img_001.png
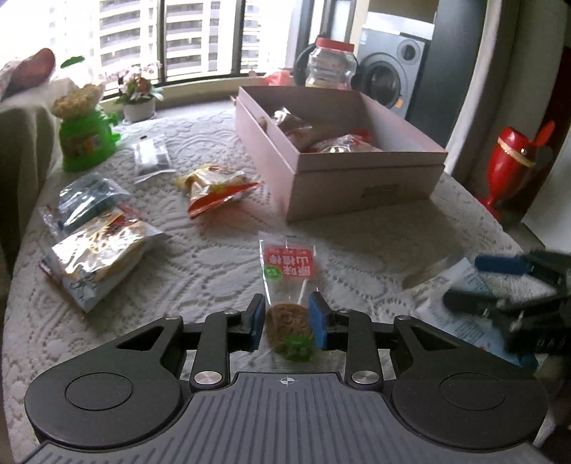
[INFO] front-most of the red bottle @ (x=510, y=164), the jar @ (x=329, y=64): The jar
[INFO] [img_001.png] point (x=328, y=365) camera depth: 149 millimeters
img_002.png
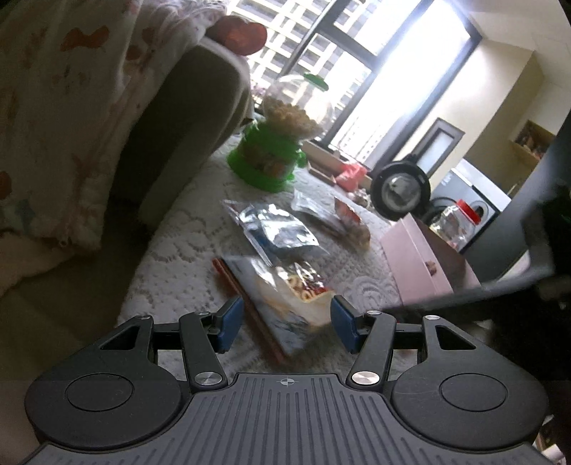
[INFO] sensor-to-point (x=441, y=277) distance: 277 millimeters
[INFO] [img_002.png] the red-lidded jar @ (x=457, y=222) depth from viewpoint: 441 millimeters
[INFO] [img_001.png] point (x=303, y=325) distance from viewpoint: 134 millimeters
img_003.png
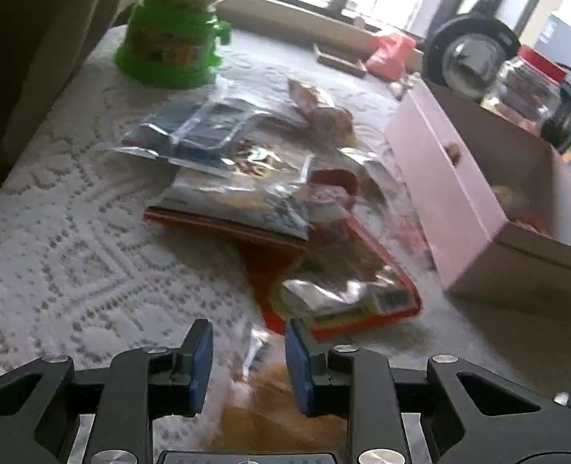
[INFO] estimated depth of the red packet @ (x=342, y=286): 237 millimeters
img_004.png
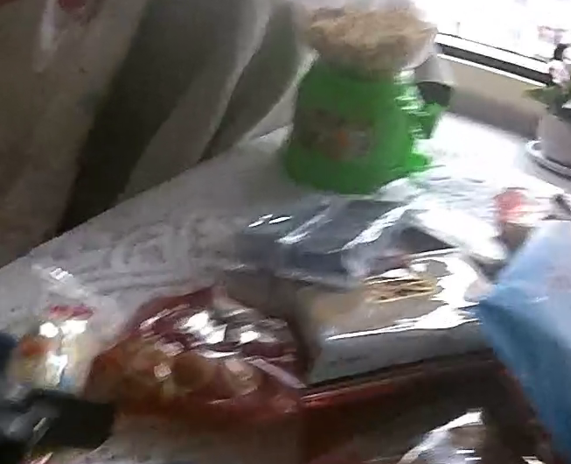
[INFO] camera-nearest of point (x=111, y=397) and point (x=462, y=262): Point (x=111, y=397)
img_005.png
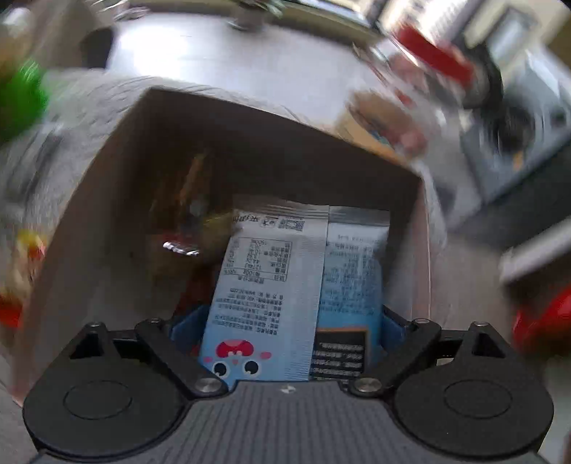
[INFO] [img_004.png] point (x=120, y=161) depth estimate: 440 millimeters
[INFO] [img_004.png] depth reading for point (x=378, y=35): 352 millimeters
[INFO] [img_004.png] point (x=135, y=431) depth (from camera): 216 millimeters
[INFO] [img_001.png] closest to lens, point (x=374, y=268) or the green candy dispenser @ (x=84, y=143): Point (x=374, y=268)
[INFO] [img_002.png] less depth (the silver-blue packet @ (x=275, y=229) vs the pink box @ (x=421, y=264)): The silver-blue packet
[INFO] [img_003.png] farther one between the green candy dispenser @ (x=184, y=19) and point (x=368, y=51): Point (x=368, y=51)
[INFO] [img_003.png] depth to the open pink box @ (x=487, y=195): 275 millimeters
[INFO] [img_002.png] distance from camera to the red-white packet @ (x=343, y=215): 342 millimeters
